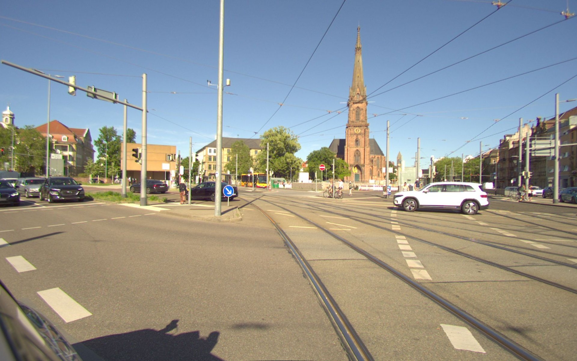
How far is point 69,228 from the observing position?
969 cm

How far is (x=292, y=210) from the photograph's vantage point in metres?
16.4

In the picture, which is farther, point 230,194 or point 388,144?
point 388,144

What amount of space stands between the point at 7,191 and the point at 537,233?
23.8 meters

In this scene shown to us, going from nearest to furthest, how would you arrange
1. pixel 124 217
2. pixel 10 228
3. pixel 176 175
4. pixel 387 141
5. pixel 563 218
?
pixel 10 228 → pixel 124 217 → pixel 563 218 → pixel 387 141 → pixel 176 175

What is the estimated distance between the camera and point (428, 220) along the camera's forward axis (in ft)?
39.8

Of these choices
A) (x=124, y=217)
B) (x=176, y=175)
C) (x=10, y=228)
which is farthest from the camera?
(x=176, y=175)

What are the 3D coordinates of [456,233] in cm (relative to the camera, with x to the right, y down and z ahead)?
(510, 156, 887)

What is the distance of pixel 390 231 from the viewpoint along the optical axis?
923 cm

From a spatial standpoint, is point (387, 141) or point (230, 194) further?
point (387, 141)

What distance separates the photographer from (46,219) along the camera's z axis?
11.8 m

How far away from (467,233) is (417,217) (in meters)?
4.18

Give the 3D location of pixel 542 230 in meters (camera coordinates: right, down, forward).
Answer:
(8.59, 1.64, 9.96)

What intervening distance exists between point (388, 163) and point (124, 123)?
23954mm

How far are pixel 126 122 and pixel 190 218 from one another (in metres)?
14.2

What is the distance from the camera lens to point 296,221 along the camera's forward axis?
36.8 ft

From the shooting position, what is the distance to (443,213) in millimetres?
15717

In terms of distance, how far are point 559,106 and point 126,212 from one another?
3322 cm

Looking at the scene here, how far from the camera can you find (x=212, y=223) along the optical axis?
10446 millimetres

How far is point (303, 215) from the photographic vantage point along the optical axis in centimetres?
1347

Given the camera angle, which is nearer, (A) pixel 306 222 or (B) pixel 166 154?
(A) pixel 306 222

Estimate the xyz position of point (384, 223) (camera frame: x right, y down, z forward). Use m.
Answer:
(3.74, 1.58, 11.16)

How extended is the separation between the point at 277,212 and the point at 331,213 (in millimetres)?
2640
